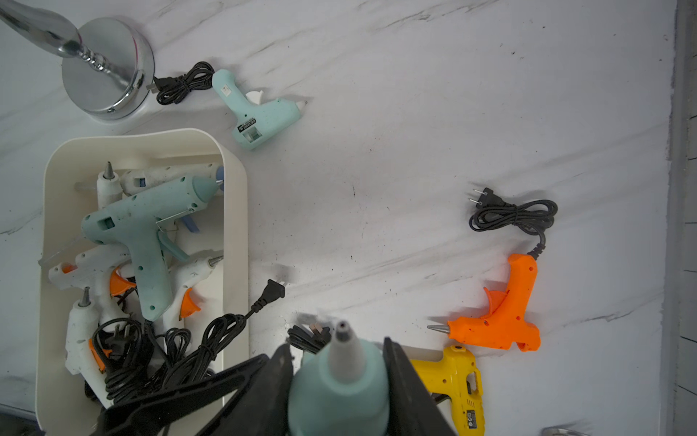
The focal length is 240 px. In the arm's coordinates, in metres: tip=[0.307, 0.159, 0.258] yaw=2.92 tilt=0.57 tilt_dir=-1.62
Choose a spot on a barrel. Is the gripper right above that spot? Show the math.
Barrel: pixel (339, 385)
Spot straight below the gripper: (341, 357)
Error right in the image ≈ 0.003 m
Error up in the image ≈ 0.001 m
Image right, in the arm's axes = (cos(yaw), sin(yaw)) = (cos(2.92), sin(2.92)) = (-0.976, 0.220)
Image up, in the arm's axes = (-sin(yaw), cos(yaw)) = (-0.220, -0.976)
Move = error right × image right + error up × image up = 0.003 × (-0.976, 0.220) + 0.001 × (-0.220, -0.976) = (-0.003, 0.000) m
Goal = tip + move = (0.307, 0.159) + (-0.003, 0.000) = (0.304, 0.159) m
Distance to move = √((-0.003)² + 0.000²) = 0.003 m
Lined up (within 0.02 m)? 0.003 < 0.02, so yes
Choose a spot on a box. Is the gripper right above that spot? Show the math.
Box: pixel (235, 211)
Spot straight below the gripper: (341, 357)
Error right in the image ≈ -0.154 m
Error up in the image ≈ 0.078 m
Image right, in the arm's axes = (cos(yaw), sin(yaw)) = (cos(2.92), sin(2.92)) = (-0.976, 0.220)
Image up, in the arm's axes = (-sin(yaw), cos(yaw)) = (-0.220, -0.976)
Move = error right × image right + error up × image up = -0.154 × (-0.976, 0.220) + 0.078 × (-0.220, -0.976) = (0.133, -0.110) m
Goal = tip + move = (0.307, 0.159) + (0.133, -0.110) = (0.440, 0.049) m
Distance to move = √(0.133² + (-0.110)²) = 0.173 m
Lined up (within 0.02 m)? 0.173 ≥ 0.02, so no
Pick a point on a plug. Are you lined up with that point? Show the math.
Plug: pixel (271, 293)
Spot straight below the gripper: (341, 357)
Error right in the image ≈ -0.119 m
Error up in the image ≈ -0.021 m (measured in the arm's xy plane; from this camera angle, the point appears above the landing spot)
Image right, in the arm's axes = (cos(yaw), sin(yaw)) = (cos(2.92), sin(2.92)) = (-0.976, 0.220)
Image up, in the arm's axes = (-sin(yaw), cos(yaw)) = (-0.220, -0.976)
Move = error right × image right + error up × image up = -0.119 × (-0.976, 0.220) + (-0.021) × (-0.220, -0.976) = (0.121, -0.006) m
Goal = tip + move = (0.307, 0.159) + (0.121, -0.006) = (0.428, 0.153) m
Distance to move = √(0.121² + (-0.006)²) = 0.121 m
Lined up (within 0.02 m)? 0.121 ≥ 0.02, so no
